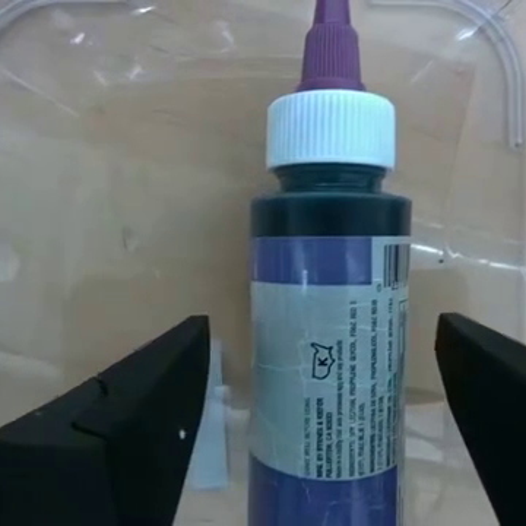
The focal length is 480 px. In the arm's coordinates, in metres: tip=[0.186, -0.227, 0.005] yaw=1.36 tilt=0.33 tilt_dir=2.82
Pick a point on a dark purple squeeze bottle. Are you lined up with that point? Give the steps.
Dark purple squeeze bottle: pixel (328, 329)
Spot straight below the gripper: (334, 341)
Offset right in the picture: about -0.004 m
Offset up in the picture: about 0.006 m
Picture right, in the arm's axes = (cos(yaw), sin(yaw)) = (cos(1.36), sin(1.36)) = (0.209, 0.978)
Picture up, in the arm's axes = (-sin(yaw), cos(yaw)) = (-0.978, 0.209)
Move = offset right * picture right + offset up * picture up = -0.004 * (0.209, 0.978) + 0.006 * (-0.978, 0.209) = (-0.007, -0.003) m
New position = tip + move = (0.186, -0.227) + (-0.007, -0.003) = (0.179, -0.230) m
Length of the move = sqrt((-0.007)^2 + (-0.003)^2) = 0.008 m
Lined up (within 0.02 m)? 0.008 < 0.02, so yes
